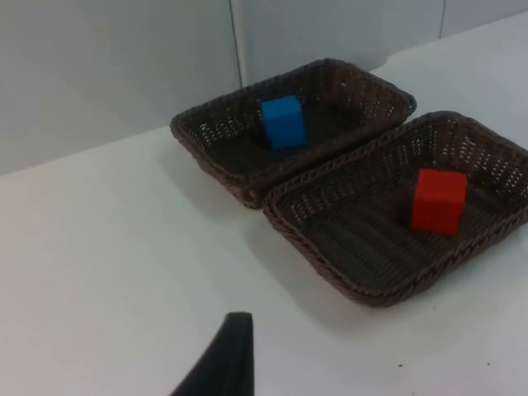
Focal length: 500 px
<question>Would moving the red cube at <440, 190> a bit to the right, as the camera sees it, bring it sideways closer to the blue cube at <281, 113>?
A. yes B. no</question>
<answer>B</answer>
<question>If this image were shown on a transparent display and viewed from its front, is the blue cube at <281, 113> to the right or left of the red cube at <440, 190>?
A. left B. right</question>
<answer>A</answer>
